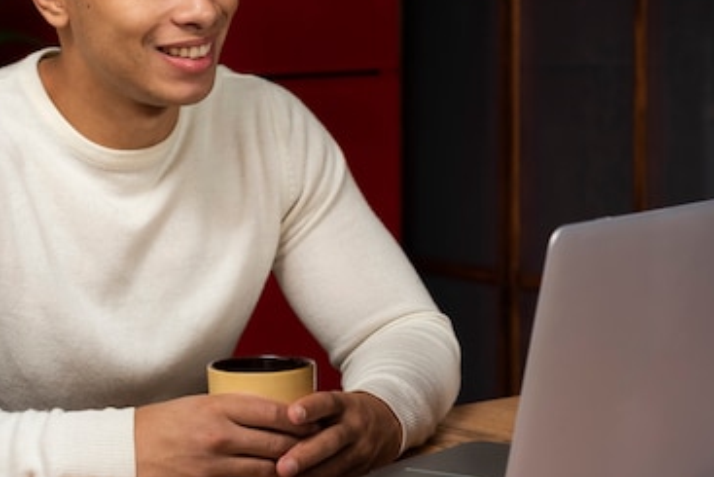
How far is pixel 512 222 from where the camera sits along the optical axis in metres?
4.06

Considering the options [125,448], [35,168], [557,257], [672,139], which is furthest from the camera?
[672,139]

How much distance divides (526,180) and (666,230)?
267 cm

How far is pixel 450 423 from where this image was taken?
1.87m

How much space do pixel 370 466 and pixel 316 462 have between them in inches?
4.1

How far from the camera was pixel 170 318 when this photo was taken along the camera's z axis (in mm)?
1969

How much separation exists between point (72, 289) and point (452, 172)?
7.76 ft

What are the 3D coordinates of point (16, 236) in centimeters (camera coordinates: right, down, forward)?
(-35, 0, 188)

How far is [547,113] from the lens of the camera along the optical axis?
396cm

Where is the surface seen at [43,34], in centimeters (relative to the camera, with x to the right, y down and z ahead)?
(-67, -44, 386)

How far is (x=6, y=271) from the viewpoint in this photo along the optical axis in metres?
1.88

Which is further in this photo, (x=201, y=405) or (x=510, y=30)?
(x=510, y=30)

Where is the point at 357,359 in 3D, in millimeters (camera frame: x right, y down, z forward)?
(0, 130, 1955)

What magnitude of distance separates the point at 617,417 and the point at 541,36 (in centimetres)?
265

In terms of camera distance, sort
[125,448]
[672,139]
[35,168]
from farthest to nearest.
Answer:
[672,139], [35,168], [125,448]

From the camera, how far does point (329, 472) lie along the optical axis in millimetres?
1611

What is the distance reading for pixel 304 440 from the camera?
1579 mm

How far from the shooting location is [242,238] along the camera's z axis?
2.05 metres

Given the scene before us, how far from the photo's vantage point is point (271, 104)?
84.8 inches

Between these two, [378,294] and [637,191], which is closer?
[378,294]

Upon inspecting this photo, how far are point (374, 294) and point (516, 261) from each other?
204 cm

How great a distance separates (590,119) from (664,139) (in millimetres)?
218
